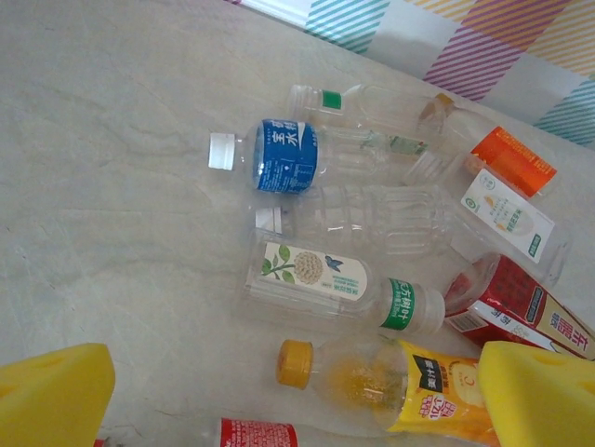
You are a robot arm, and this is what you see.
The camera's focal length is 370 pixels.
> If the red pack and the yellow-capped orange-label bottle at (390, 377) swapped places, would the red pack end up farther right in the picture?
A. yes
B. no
B. no
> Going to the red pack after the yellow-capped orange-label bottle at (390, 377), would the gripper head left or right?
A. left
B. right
B. right
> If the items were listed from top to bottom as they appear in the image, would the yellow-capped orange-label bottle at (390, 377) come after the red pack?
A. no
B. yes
B. yes
